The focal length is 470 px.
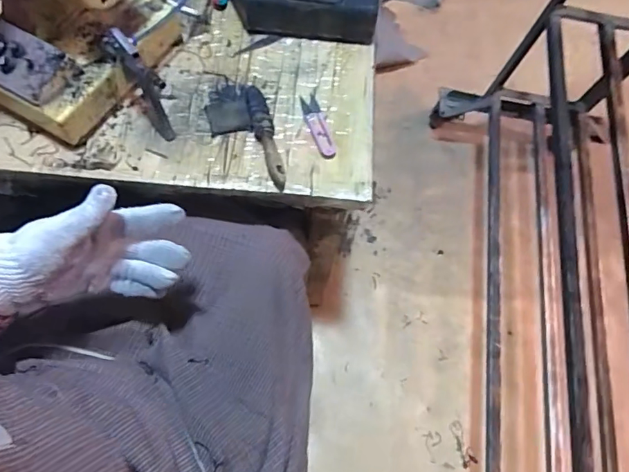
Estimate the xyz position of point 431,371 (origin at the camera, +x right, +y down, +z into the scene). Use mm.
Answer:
(244, 283, 981)

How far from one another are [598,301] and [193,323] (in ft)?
2.56

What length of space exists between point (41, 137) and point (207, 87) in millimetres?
210

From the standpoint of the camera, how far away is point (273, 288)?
0.57 meters

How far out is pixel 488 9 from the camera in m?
1.35

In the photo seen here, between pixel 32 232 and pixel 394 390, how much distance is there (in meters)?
0.78

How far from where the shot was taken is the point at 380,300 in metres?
1.03

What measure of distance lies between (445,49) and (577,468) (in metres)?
1.08

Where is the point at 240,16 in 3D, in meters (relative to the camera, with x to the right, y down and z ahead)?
(-0.101, -0.301, 0.646)

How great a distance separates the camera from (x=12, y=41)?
52.0 centimetres

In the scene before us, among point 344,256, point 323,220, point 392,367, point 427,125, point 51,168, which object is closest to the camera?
point 51,168

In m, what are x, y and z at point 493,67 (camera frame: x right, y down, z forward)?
(0.482, -0.453, 1.267)

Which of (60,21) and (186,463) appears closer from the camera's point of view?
(186,463)

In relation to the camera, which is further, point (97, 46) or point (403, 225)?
point (403, 225)

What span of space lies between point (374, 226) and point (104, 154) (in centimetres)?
67.9

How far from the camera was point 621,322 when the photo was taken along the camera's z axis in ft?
3.44

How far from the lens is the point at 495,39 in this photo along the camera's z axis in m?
1.31

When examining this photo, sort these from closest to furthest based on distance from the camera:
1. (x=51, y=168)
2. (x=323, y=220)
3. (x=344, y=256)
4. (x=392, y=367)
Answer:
(x=51, y=168), (x=323, y=220), (x=392, y=367), (x=344, y=256)

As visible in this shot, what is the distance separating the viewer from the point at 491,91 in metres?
1.07

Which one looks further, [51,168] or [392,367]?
[392,367]

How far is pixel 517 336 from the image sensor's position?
3.398 feet

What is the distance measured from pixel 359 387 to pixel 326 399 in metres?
0.07

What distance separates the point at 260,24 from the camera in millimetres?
642
